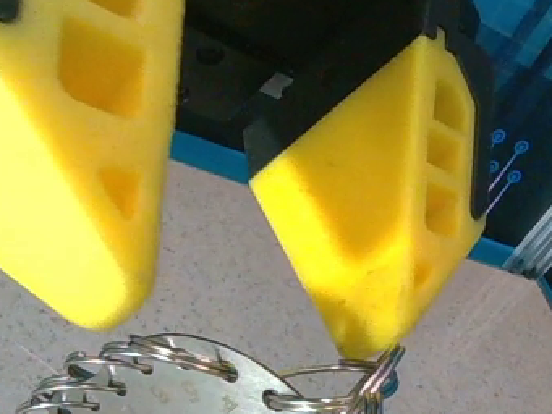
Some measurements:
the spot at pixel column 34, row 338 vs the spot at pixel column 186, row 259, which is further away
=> spot at pixel column 186, row 259
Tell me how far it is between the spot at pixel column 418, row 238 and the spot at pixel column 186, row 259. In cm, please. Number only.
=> 43.7
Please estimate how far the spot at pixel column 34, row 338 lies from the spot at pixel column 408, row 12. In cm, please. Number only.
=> 36.1
